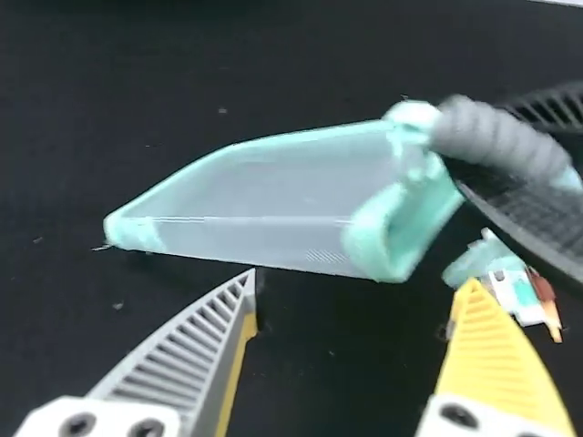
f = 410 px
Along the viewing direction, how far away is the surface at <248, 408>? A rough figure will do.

28 cm

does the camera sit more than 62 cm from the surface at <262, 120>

No

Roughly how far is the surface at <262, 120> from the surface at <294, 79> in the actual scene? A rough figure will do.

6 cm

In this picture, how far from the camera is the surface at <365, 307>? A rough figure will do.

32 cm

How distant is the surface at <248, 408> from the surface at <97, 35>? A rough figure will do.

34 cm

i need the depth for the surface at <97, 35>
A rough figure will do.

37 cm

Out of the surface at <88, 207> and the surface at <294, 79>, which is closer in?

The surface at <88, 207>

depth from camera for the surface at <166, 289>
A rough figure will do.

30 cm

